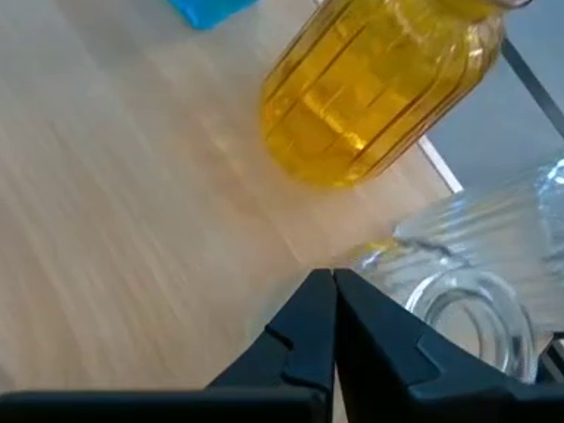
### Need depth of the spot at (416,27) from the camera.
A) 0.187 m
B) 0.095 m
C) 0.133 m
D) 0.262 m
C) 0.133 m

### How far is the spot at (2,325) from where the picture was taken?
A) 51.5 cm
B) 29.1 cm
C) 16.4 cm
C) 16.4 cm

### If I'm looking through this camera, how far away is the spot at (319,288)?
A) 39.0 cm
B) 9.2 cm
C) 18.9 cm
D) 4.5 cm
B) 9.2 cm

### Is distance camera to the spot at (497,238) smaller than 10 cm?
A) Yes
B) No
B) No

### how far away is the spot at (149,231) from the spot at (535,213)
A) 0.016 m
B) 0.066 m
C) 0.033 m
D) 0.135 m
D) 0.135 m

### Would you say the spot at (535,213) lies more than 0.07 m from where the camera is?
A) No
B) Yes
B) Yes

